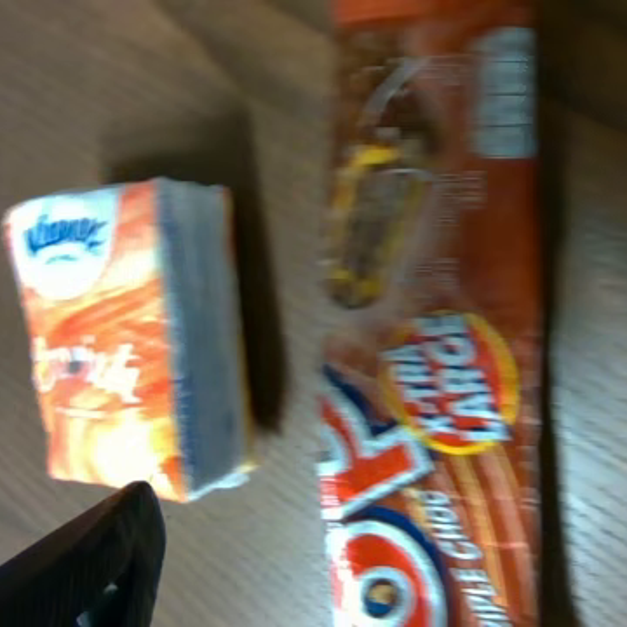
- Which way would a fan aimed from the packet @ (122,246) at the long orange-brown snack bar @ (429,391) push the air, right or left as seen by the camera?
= right
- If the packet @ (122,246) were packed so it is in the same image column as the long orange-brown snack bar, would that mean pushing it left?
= no
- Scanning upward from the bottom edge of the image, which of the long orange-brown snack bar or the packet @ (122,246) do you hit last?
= the packet
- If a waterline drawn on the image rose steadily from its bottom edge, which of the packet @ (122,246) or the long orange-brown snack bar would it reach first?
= the long orange-brown snack bar
